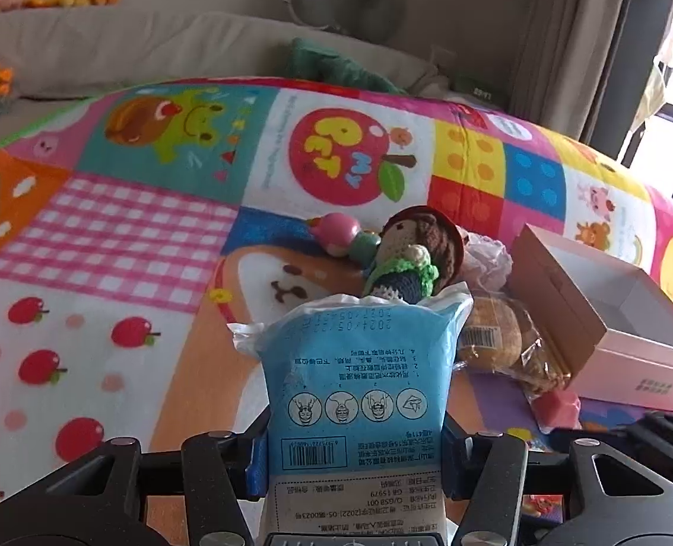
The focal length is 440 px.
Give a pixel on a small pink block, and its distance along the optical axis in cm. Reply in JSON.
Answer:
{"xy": [558, 411], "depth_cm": 27.8}

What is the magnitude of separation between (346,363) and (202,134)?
426mm

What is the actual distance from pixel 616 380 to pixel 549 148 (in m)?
0.40

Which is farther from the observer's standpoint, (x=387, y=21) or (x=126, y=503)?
(x=387, y=21)

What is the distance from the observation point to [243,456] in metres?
0.10

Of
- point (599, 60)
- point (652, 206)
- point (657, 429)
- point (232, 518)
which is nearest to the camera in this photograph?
point (232, 518)

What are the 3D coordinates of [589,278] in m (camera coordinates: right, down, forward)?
(0.308, 0.002, 0.481)

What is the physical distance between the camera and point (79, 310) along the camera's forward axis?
271 mm

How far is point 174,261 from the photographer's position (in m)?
0.35

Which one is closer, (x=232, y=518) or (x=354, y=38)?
(x=232, y=518)

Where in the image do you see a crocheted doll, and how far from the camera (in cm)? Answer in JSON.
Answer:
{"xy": [410, 259], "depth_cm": 30.8}

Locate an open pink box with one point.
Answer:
(629,330)

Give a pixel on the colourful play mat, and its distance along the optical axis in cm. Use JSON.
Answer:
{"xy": [113, 246], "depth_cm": 34.8}

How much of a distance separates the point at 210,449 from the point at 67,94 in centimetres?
131.0

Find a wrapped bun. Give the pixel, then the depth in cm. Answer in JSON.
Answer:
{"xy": [489, 338], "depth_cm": 30.6}

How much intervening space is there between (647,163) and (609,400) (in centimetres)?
309.8

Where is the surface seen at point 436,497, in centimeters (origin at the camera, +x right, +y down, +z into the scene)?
(2.6, 5.9, 10.4)

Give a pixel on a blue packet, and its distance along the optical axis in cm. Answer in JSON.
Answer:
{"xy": [359, 390], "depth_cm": 11.2}

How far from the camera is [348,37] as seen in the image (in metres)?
1.05

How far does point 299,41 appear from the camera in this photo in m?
0.98

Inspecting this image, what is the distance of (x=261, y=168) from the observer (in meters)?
0.47

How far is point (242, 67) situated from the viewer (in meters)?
1.03

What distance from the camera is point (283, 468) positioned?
0.351ft
